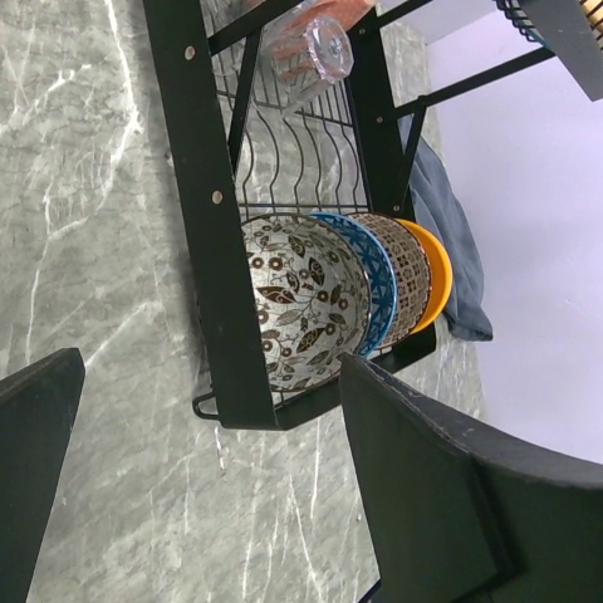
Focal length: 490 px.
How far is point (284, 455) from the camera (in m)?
0.42
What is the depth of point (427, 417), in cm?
9.4
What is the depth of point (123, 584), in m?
0.30
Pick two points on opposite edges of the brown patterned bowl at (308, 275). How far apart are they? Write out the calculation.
Real size ≈ 10.7 cm
Opposite edges: (298, 215), (326, 381)
Size in pixels = √((326 − 298)² + (381 − 215)²) = 168 px
